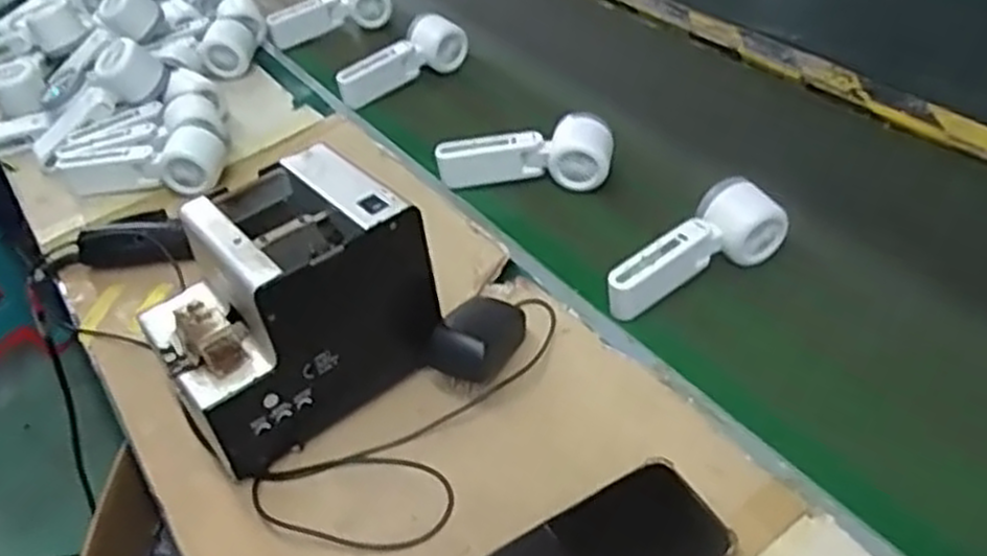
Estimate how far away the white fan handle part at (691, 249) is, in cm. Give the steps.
Endpoints: (618, 320), (769, 196)
Real span ≈ 15.7 cm
Span in pixels = √((769 - 618)² + (320 - 196)²) = 195 px
Focal length ≈ 810 px
Depth = focal length × real span / span in pixels = 810 × 15.7 / 195 = 65.2 cm
